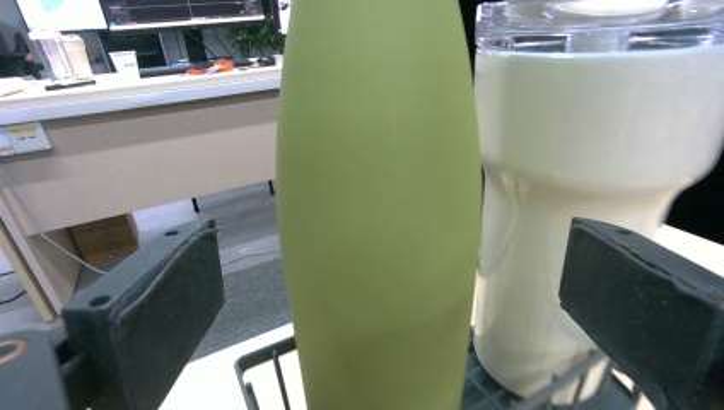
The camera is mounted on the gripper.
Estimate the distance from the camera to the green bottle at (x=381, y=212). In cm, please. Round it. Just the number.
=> 9
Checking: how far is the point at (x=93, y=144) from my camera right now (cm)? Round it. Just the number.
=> 117
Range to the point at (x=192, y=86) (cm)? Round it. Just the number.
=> 122
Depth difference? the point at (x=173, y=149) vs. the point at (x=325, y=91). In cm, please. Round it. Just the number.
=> 120
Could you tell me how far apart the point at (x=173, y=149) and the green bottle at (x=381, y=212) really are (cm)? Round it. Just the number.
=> 138
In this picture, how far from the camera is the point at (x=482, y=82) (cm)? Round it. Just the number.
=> 16
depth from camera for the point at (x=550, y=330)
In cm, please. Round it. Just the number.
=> 19
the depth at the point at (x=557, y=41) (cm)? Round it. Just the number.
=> 14
